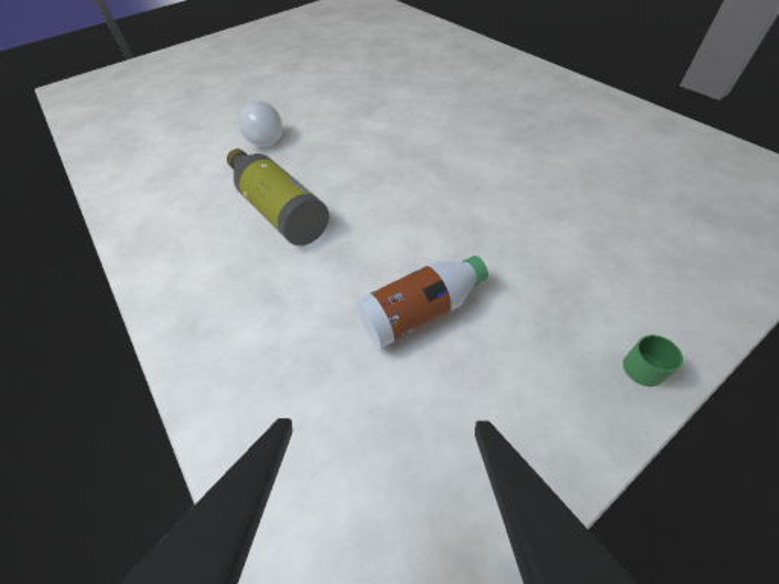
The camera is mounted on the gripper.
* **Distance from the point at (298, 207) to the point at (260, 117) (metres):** 0.227
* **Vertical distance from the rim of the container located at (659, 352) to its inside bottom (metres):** 0.029
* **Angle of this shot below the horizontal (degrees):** 53
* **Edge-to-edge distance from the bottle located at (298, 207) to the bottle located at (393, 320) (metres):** 0.133
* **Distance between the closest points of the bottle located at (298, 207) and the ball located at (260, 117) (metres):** 0.044
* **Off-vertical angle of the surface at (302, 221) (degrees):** 0
